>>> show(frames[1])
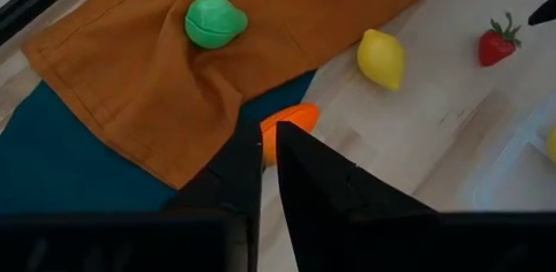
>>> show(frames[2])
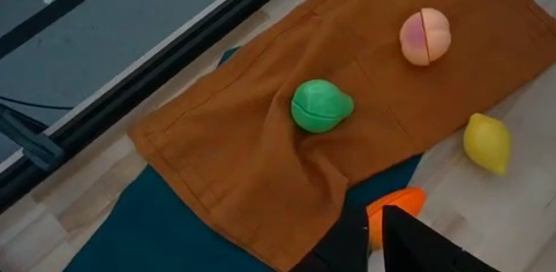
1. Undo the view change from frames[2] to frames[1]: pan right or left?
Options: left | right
left
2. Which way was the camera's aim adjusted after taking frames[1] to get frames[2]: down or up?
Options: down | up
up
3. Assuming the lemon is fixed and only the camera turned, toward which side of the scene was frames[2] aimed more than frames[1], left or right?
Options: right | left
left
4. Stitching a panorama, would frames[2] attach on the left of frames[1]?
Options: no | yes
yes
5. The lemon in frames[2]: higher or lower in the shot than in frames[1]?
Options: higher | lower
lower
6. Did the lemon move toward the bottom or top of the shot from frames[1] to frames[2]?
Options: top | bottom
bottom
